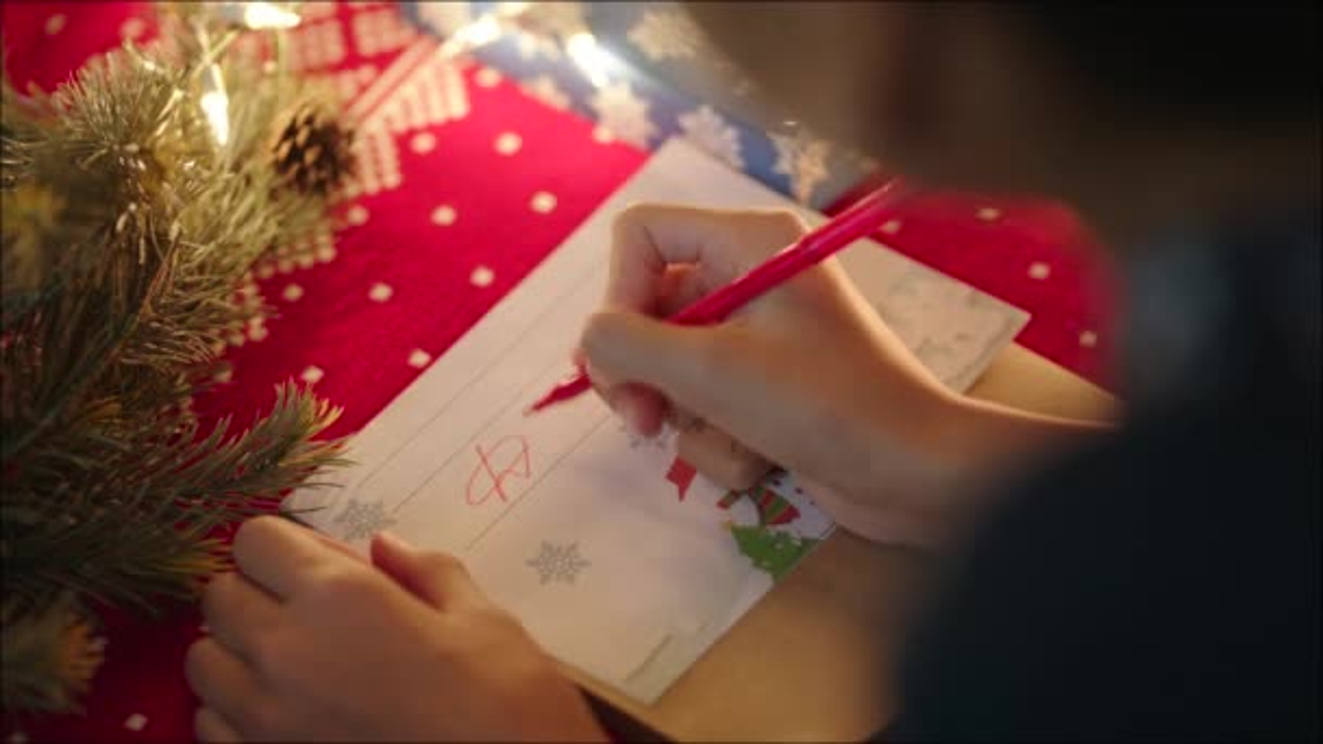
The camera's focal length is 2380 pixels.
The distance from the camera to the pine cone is 74 cm.
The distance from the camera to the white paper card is 67 cm.
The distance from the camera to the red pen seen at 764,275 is 63 cm.
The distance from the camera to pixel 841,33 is 50 cm.
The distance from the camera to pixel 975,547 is 53 cm.
